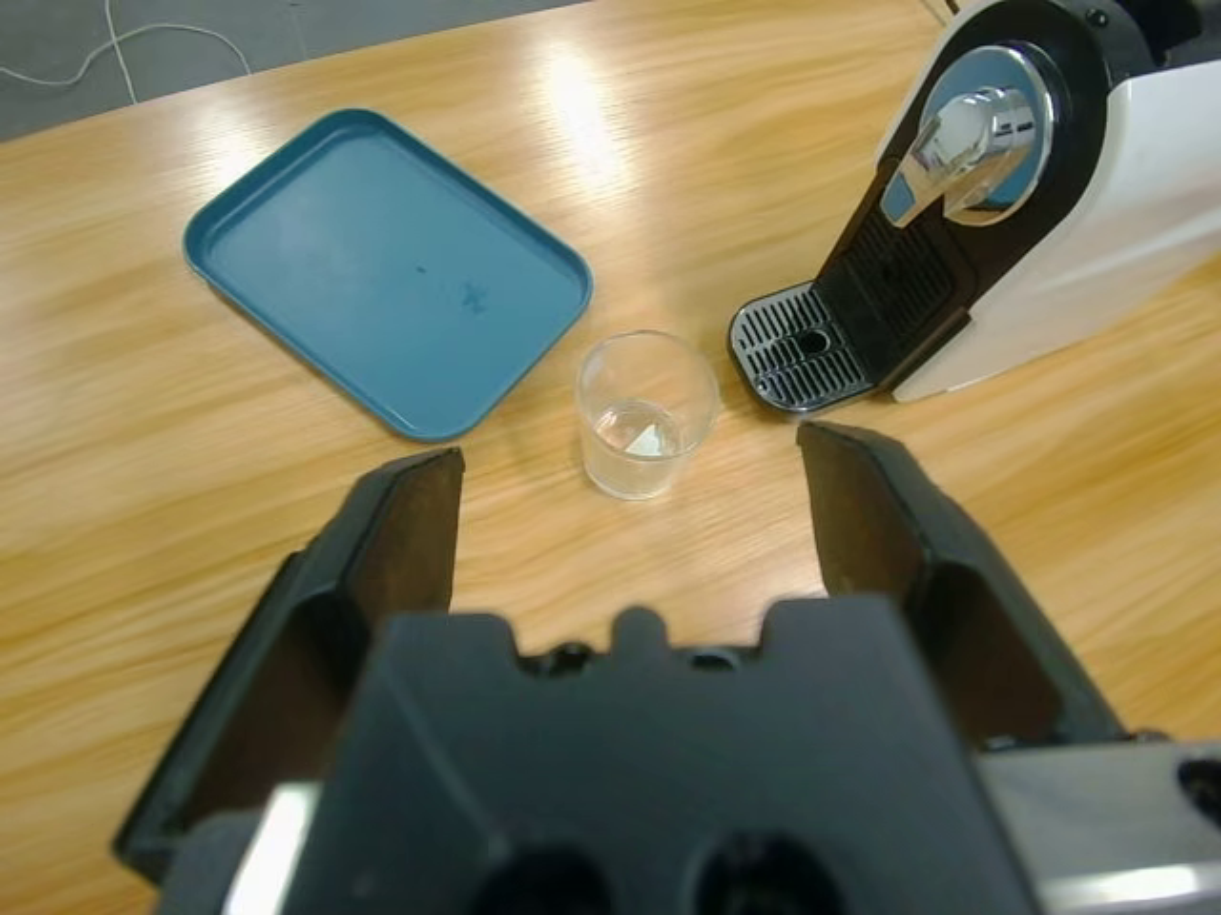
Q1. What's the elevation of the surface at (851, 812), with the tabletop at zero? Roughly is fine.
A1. 11in

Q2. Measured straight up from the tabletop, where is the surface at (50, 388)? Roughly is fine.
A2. 0in

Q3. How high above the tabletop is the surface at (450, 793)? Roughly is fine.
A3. 11in

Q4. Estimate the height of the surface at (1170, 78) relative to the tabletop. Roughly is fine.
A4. 8in

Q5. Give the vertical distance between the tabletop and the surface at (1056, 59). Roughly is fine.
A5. 8in

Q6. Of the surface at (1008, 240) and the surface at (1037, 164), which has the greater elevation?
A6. the surface at (1037, 164)

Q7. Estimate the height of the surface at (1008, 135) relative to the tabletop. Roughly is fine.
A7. 7in

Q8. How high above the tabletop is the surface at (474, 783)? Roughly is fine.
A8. 11in

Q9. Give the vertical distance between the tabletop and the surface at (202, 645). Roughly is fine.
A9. 0in

